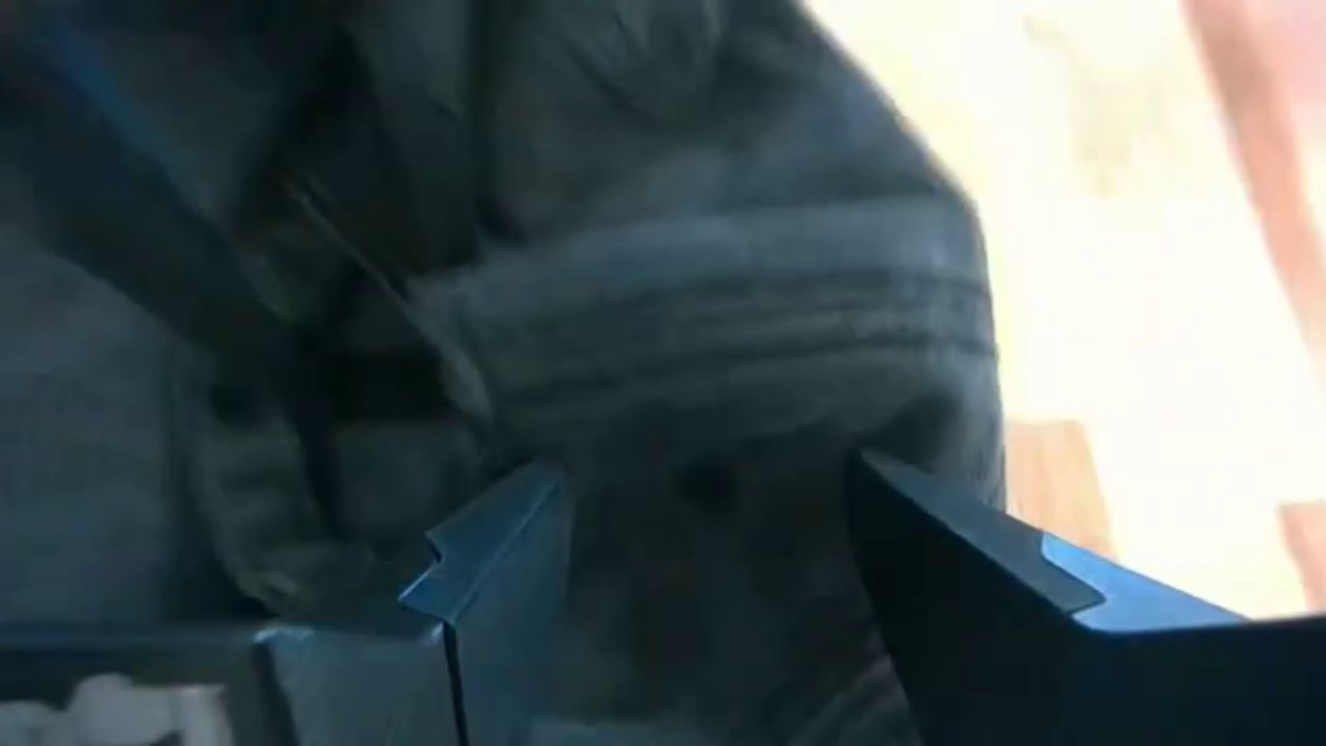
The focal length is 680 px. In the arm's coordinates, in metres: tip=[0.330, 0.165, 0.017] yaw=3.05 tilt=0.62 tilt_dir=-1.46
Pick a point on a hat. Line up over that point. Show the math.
Hat: at (705, 353)
Going straight down, the gripper lands at: (728, 496)
Gap right in the picture ≈ -0.003 m
Gap up in the picture ≈ 0.024 m
Picture right, in the arm's axes = (cos(yaw), sin(yaw)) = (cos(3.05), sin(3.05)) = (-0.996, 0.091)
Picture up, in the arm's axes = (-sin(yaw), cos(yaw)) = (-0.091, -0.996)
Move = gap right × picture right + gap up × picture up = -0.003 × (-0.996, 0.091) + 0.024 × (-0.091, -0.996) = (0.001, -0.024) m
Target = tip + move = (0.330, 0.165) + (0.001, -0.024) = (0.331, 0.141) m
Length of the move = √(0.001² + (-0.024)²) = 0.024 m
Lined up before the move (within 0.02 m)? 0.024 ≥ 0.02, so no
